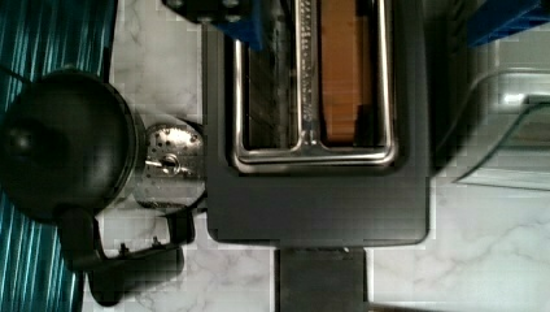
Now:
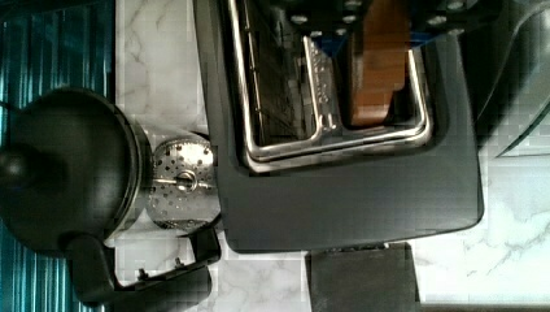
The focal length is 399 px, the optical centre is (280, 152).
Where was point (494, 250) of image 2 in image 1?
[441, 263]
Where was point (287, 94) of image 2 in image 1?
[275, 97]
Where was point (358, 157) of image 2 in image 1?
[330, 172]
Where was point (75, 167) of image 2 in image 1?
[77, 146]
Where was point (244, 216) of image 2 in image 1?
[225, 209]
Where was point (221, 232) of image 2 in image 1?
[196, 216]
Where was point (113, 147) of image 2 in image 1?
[114, 132]
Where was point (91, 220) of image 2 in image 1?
[86, 195]
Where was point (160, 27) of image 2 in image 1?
[161, 12]
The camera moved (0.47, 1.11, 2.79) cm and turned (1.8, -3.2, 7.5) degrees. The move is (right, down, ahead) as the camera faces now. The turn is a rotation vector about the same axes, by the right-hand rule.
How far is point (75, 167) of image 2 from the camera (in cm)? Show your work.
In image 1: (77, 146)
Lens distortion: small
Corrected for the turn = (77, 146) rotated by (-1.8, 3.2, -7.5) degrees = (106, 183)
Shift in x = 106 − 75 = 31 px
Pixels from centre = 106 − 280 = -174 px
Depth = (focal length × move right − pixels from centre × move ahead) / shift = (399 × 0.47 − (-174) × 2.79) / 31 = (187.53 − (-485.46)) / 31 = 672.99 / 31 = 21.7 cm
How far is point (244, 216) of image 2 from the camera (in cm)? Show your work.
In image 1: (225, 209)
Lens distortion: small
Corrected for the turn = (225, 209) rotated by (-1.8, 3.2, -7.5) degrees = (256, 227)
Shift in x = 256 − 244 = 12 px
Pixels from centre = 256 − 280 = -24 px
Depth = (focal length × move right − pixels from centre × move ahead) / shift = (399 × 0.47 − (-24) × 2.79) / 12 = (187.53 − (-66.96)) / 12 = 254.49 / 12 = 21.2 cm
